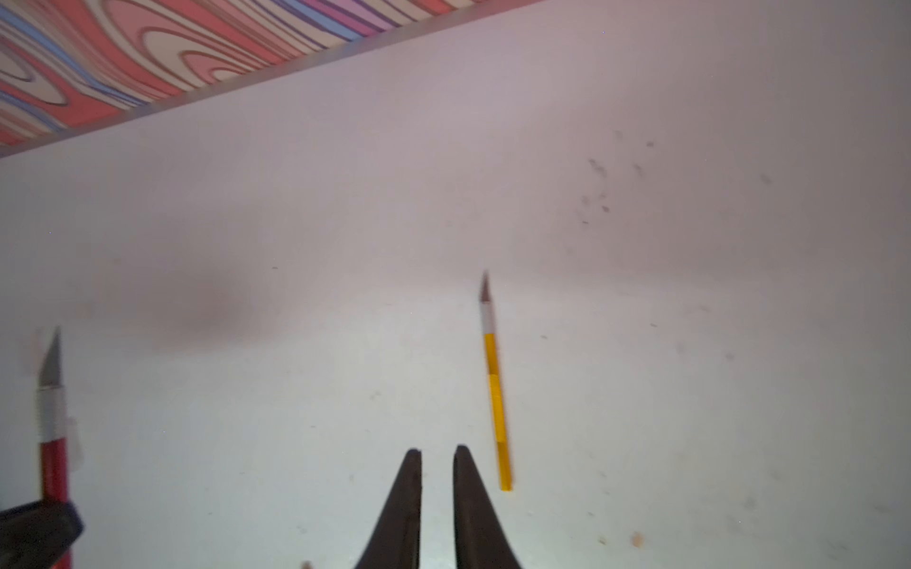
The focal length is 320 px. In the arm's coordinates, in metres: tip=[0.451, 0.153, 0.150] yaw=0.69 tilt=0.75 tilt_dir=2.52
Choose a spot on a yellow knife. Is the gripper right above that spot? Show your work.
Yellow knife: pixel (496, 389)
Spot straight below the gripper: (486, 413)
Gap right in the picture ≈ 0.008 m
Gap up in the picture ≈ 0.016 m
Picture right, in the arm's axes = (cos(yaw), sin(yaw)) = (cos(0.69), sin(0.69)) = (0.771, 0.637)
Picture up, in the arm's axes = (-sin(yaw), cos(yaw)) = (-0.637, 0.771)
Move = gap right · picture right + gap up · picture up = 0.008 · (0.771, 0.637) + 0.016 · (-0.637, 0.771) = (-0.004, 0.017) m
New position = tip + move = (0.451, 0.153) + (-0.004, 0.017) = (0.447, 0.170) m
Length of the move = √((-0.004)² + 0.017²) = 0.017 m
Lined up (within 0.02 m)? 0.017 < 0.02, so yes
